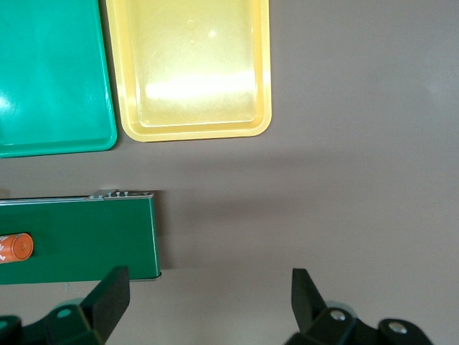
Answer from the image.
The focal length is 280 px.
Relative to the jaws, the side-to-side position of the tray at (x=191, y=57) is 5.6 cm to the left.
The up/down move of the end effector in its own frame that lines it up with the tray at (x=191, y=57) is 22.6 cm up.
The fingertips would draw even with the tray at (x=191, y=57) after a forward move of 35.7 cm.
